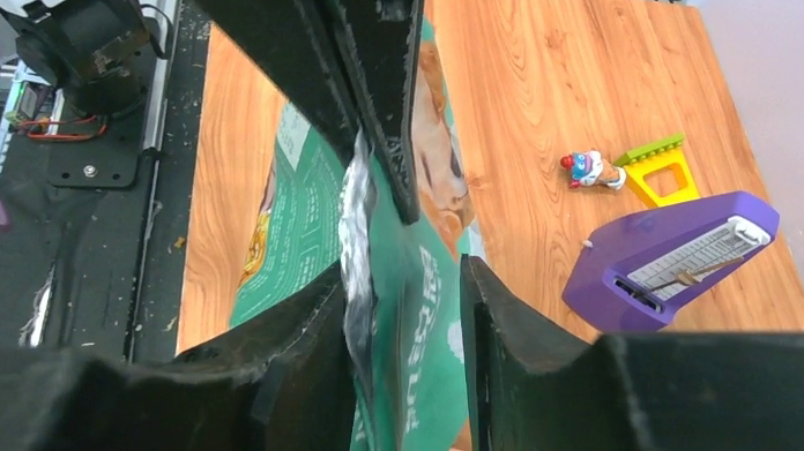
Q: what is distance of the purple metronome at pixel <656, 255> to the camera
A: 0.432 m
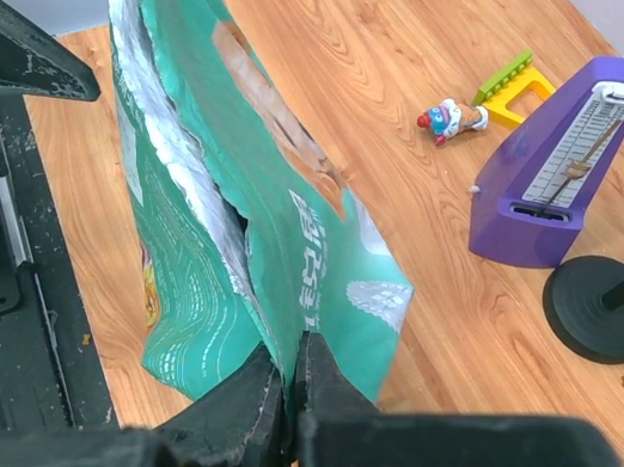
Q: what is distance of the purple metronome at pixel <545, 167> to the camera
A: 0.432 m
